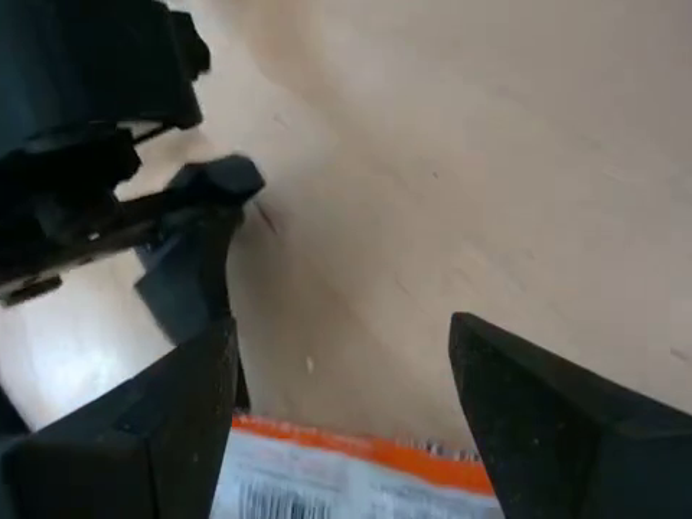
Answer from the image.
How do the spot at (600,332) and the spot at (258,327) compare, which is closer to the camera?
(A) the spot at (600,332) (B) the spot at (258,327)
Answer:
(A)
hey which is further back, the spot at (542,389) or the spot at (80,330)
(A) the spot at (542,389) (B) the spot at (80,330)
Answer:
(B)
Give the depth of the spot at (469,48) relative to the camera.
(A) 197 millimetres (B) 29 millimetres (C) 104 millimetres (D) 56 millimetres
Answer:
(A)
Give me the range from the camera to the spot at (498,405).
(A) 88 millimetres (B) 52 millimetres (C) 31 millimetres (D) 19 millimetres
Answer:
(A)
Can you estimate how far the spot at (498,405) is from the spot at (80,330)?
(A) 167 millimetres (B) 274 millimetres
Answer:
(B)
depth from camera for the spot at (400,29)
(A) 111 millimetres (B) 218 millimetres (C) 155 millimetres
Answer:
(B)
